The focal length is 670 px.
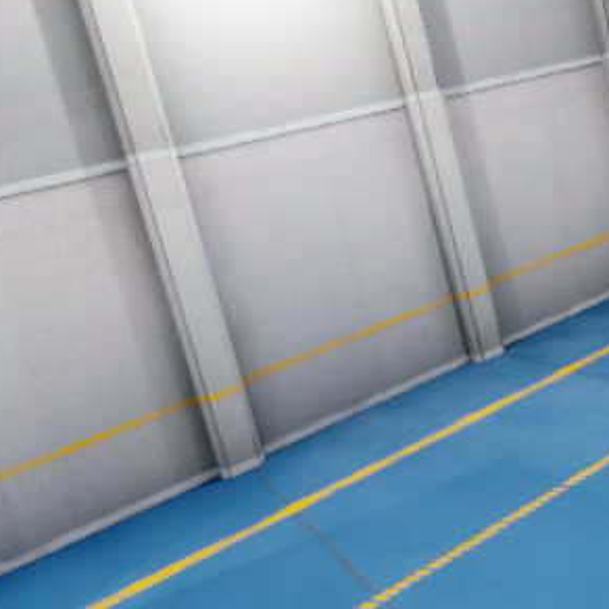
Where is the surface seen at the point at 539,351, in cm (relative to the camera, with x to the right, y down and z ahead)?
(352, 67, 970)

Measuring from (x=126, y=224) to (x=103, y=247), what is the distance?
1.22 ft

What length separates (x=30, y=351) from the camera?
26.5ft

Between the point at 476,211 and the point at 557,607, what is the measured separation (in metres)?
6.38

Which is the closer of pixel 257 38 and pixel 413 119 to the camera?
pixel 257 38

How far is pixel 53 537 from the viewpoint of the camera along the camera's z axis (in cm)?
836

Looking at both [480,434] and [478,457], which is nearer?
[478,457]

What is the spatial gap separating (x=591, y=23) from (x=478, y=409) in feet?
23.2

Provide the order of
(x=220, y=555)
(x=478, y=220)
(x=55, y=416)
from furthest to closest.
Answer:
(x=478, y=220) → (x=55, y=416) → (x=220, y=555)

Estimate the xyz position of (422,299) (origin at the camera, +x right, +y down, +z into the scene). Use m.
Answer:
(1.79, -0.11, 9.80)

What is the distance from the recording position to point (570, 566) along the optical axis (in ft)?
16.9

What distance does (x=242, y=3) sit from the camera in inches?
335

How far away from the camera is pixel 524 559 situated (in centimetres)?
542

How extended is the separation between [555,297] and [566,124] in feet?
9.58

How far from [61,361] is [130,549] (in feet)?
7.24

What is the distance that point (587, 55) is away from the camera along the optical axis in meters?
10.6

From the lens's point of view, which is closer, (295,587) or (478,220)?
(295,587)

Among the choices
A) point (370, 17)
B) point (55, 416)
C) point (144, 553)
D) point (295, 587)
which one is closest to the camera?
point (295, 587)

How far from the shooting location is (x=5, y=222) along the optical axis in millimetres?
7860

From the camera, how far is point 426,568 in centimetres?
575

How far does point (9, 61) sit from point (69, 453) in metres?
4.51

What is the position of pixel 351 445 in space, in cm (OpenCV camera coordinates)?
(64, 171, 860)

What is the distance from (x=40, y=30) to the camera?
25.5 ft
